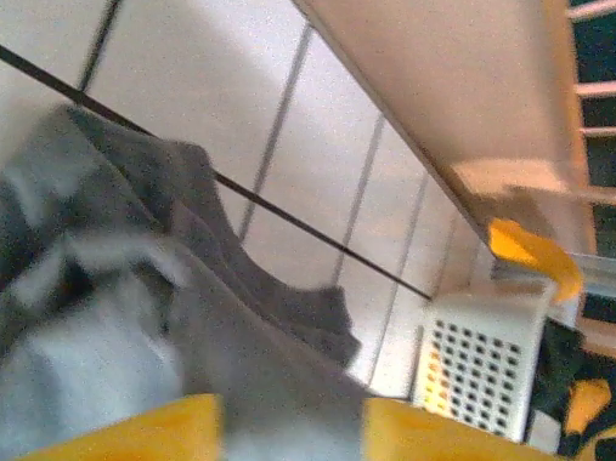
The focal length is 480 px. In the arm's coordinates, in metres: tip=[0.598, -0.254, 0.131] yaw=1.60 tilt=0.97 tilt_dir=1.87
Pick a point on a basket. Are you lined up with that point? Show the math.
Basket: at (475, 365)
Going straight down, the gripper lands at: (64, 325)
Offset right in the image ≈ 0.327 m
Offset up in the image ≈ -0.140 m
Image right, in the arm's axes = (cos(yaw), sin(yaw)) = (cos(1.60), sin(1.60)) = (-0.029, 1.000)
Image up, in the arm's axes = (-sin(yaw), cos(yaw)) = (-1.000, -0.029)
Move = offset right × image right + offset up × image up = 0.327 × (-0.029, 1.000) + (-0.140) × (-1.000, -0.029) = (0.131, 0.331) m
Goal = tip + move = (0.598, -0.254) + (0.131, 0.331) = (0.729, 0.077) m
Distance to move = √(0.131² + 0.331²) = 0.356 m
Lined up (within 0.02 m)? 0.356 ≥ 0.02, so no
